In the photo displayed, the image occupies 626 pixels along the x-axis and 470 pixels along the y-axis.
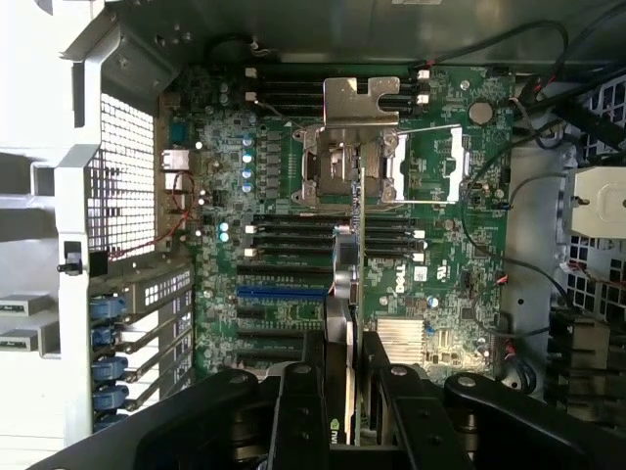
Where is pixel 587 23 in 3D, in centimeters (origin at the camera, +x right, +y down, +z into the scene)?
(18.1, -14.2, 25.1)

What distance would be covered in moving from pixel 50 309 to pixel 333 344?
369 millimetres

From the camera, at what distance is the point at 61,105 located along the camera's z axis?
14.88 inches

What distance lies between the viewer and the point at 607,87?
0.309 meters

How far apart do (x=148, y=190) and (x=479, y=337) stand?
1.037 feet

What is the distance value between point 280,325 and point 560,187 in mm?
289

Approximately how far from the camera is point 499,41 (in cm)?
28.2

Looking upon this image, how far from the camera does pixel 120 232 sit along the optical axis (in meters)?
0.265

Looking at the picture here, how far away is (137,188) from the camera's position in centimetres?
29.0

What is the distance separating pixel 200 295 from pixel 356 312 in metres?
0.250

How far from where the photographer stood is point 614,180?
0.836 feet

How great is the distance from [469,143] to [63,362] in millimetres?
340

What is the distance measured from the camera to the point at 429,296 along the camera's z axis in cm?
35.0

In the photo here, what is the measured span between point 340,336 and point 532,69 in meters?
0.315

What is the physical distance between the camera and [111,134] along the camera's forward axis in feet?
0.826

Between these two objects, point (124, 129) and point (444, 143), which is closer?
point (124, 129)

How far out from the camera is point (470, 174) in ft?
1.106

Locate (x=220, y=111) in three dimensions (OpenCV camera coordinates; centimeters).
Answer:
(-8.3, -11.6, 34.8)

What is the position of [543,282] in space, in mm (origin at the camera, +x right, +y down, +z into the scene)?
(216, 40, 357)

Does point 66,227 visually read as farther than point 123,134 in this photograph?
No

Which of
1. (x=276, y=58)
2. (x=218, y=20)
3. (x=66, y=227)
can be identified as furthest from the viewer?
(x=276, y=58)

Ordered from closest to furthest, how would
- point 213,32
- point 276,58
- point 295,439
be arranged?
1. point 295,439
2. point 213,32
3. point 276,58

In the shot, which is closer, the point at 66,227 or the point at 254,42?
the point at 66,227
